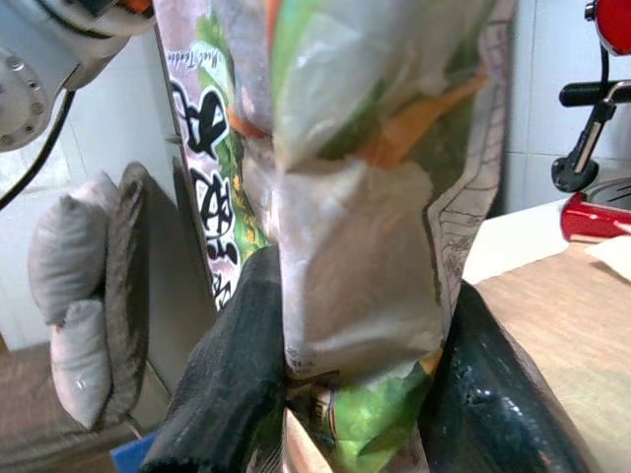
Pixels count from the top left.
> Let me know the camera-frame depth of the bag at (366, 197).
58 millimetres.
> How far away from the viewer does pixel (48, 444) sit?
827 millimetres.
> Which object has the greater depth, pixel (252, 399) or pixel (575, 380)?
Pixel (575, 380).
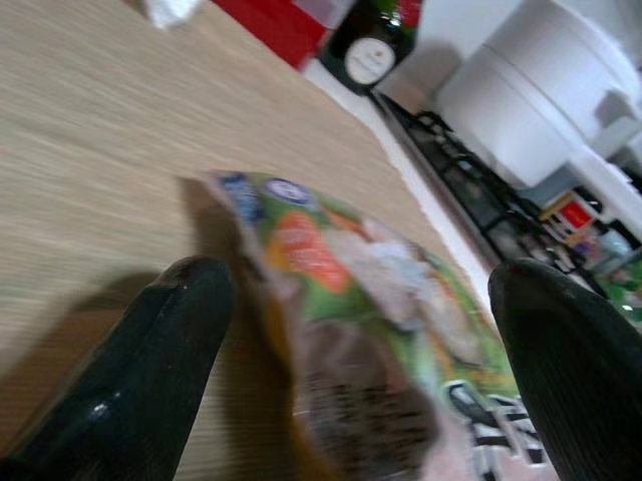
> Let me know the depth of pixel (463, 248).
338 millimetres.
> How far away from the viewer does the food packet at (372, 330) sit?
120 millimetres.
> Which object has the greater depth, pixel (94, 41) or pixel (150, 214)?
Pixel (94, 41).
